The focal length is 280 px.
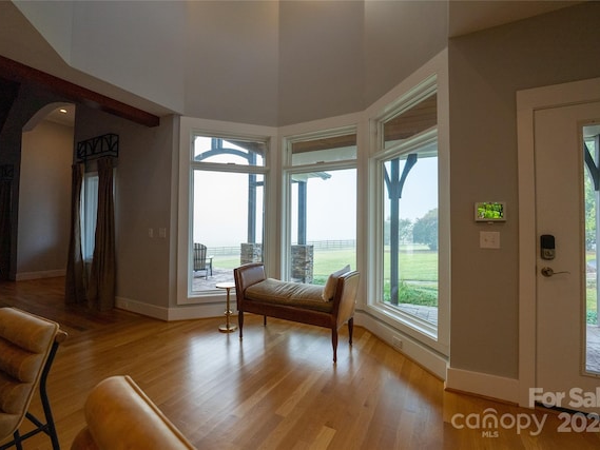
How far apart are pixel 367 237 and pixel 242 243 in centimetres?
185

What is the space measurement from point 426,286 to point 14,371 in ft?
9.67

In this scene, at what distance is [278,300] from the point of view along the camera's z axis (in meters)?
3.05

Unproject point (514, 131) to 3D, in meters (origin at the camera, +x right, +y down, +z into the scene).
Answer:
(1.53, -0.67, 2.03)

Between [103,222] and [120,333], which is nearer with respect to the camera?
[120,333]

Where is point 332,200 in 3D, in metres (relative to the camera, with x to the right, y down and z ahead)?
(0.45, -0.34, 3.91)

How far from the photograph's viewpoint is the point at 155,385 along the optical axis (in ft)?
7.22

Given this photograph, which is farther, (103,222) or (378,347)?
(103,222)

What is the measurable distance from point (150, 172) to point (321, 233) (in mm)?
2558

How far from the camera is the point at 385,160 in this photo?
11.1ft

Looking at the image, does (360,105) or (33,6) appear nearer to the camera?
(33,6)

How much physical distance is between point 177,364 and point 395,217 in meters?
2.66

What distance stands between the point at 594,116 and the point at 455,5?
1.17 m

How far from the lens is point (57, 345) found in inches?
49.8

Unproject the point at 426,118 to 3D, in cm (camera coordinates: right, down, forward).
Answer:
(120, -101, 269)

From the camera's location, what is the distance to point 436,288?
8.78 ft

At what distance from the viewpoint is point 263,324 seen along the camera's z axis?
3.65 meters

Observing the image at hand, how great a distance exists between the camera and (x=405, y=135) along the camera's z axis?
3.01 m

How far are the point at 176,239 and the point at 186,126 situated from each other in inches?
59.7

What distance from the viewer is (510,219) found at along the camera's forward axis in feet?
6.65

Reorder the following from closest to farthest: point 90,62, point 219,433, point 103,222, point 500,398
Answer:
point 219,433 < point 500,398 < point 90,62 < point 103,222

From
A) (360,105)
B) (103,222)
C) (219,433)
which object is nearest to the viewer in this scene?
(219,433)

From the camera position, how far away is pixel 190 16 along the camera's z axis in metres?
3.76
